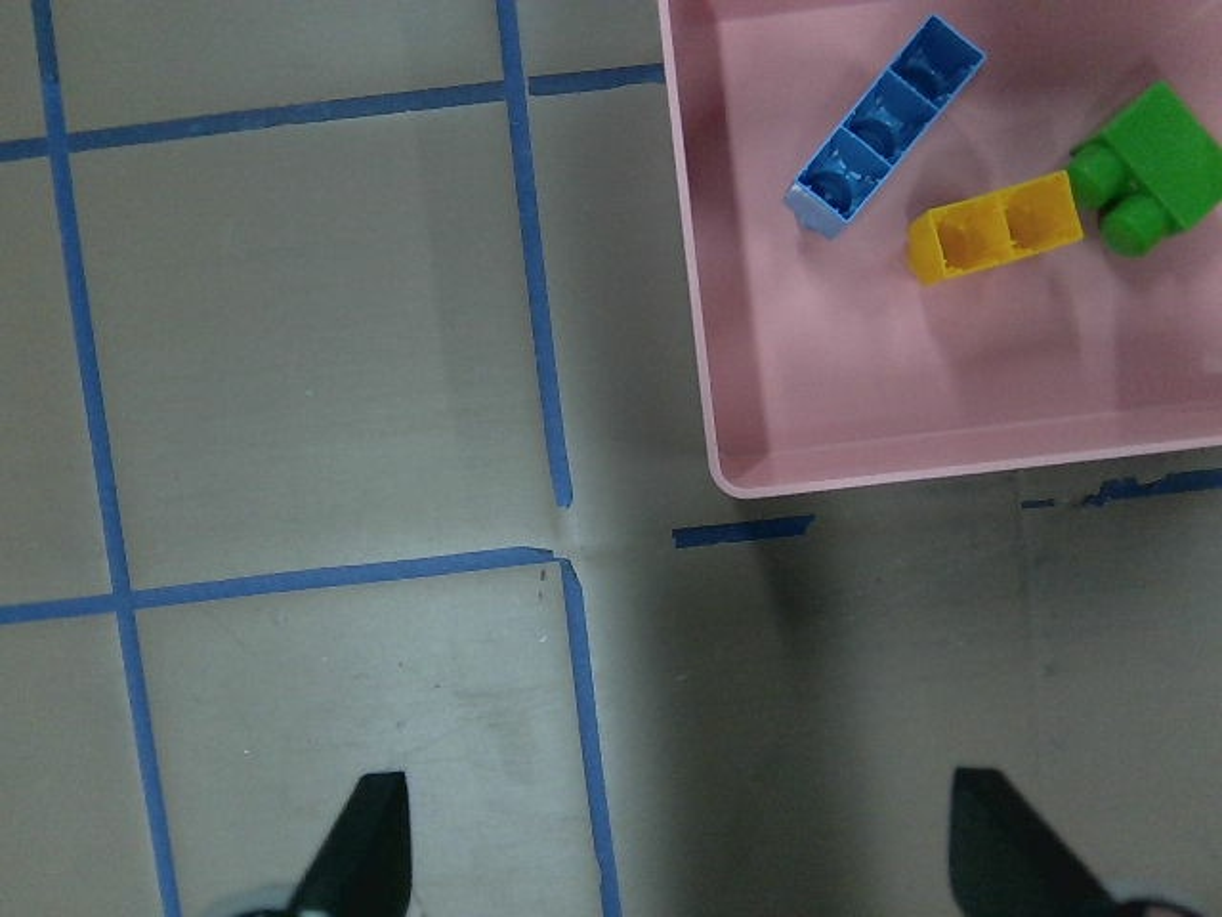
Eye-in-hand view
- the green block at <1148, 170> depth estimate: 42 centimeters
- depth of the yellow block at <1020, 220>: 42 centimeters
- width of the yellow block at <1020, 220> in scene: 3 centimeters
